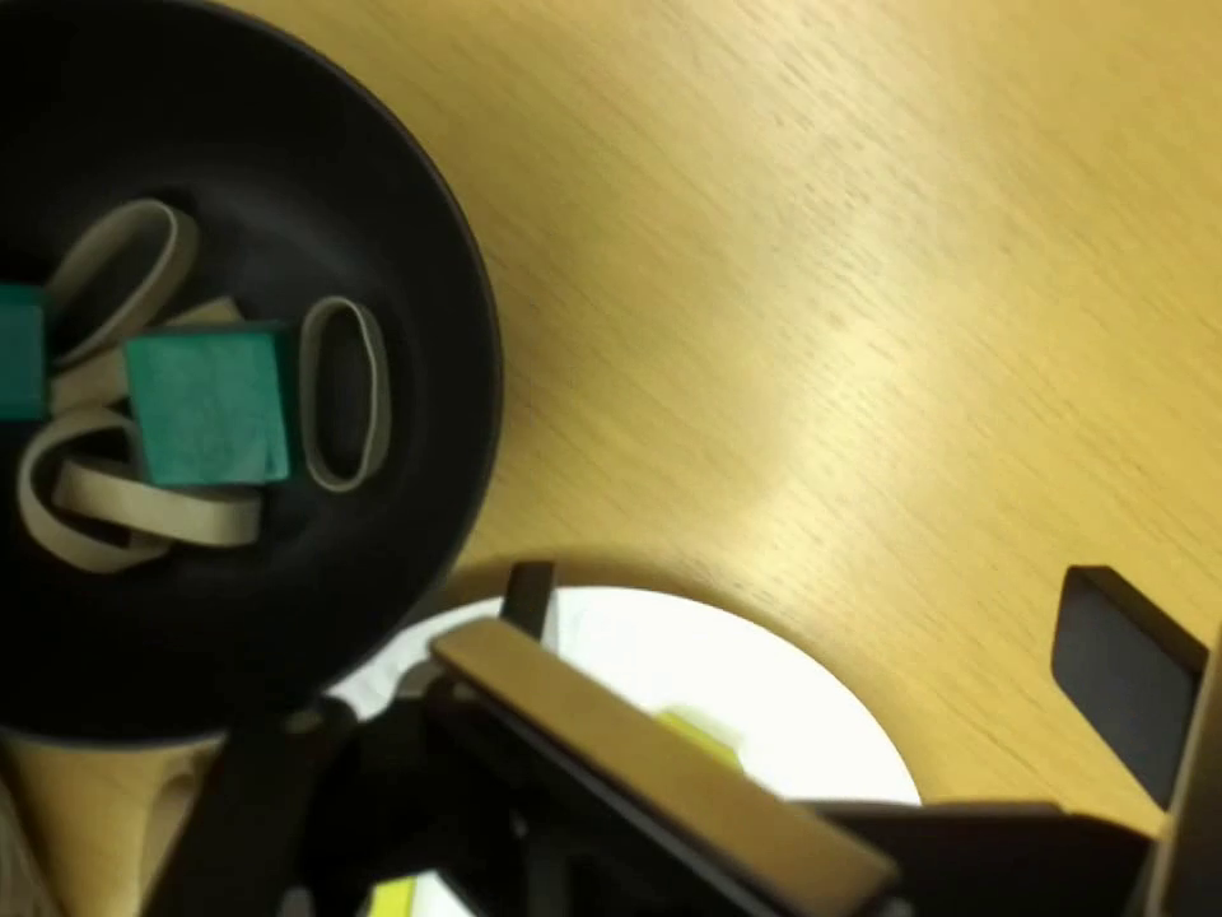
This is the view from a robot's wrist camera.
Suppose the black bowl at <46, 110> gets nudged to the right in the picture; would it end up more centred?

Yes

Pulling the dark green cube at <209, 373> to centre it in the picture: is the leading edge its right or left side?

Right

